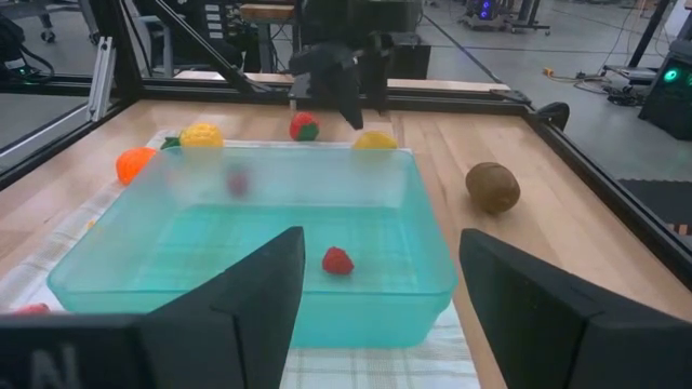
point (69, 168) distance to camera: 45.0 cm
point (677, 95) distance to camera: 266.8 cm
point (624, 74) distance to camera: 346.3 cm
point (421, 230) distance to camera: 31.1 cm
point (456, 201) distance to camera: 41.7 cm
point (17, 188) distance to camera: 40.8 cm
